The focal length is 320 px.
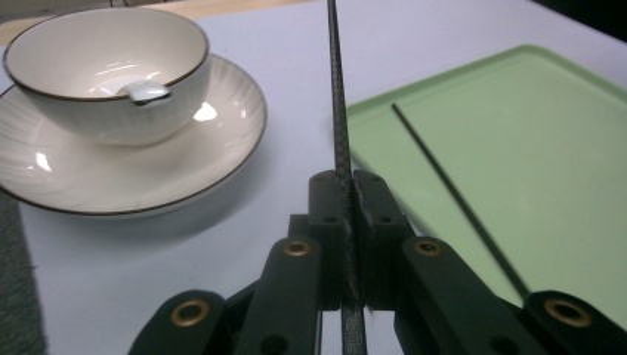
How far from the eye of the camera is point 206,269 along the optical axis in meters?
0.191

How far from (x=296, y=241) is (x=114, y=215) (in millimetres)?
145

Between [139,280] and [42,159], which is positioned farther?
[42,159]

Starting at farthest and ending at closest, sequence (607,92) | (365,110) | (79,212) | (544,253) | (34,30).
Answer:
(607,92) → (365,110) → (544,253) → (34,30) → (79,212)

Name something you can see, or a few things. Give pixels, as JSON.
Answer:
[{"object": "thin black chopstick", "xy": [339, 111]}]

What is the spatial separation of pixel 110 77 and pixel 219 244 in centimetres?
15.6

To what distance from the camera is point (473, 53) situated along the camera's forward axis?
0.427m

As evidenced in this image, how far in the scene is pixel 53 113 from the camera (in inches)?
7.04

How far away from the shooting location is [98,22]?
230 millimetres

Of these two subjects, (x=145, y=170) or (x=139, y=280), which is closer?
(x=139, y=280)

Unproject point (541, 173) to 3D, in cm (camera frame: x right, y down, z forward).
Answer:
(20.8, -0.3, 28.7)

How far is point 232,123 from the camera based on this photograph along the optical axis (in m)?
0.261

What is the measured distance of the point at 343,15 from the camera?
0.443 metres

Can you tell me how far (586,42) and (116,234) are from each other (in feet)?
2.280

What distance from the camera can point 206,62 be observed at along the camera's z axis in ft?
0.685

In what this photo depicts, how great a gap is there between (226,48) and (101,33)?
13.6cm

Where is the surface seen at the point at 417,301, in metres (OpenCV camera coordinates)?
(0.020, 0.024, 0.060)

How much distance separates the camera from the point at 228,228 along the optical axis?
0.690 feet
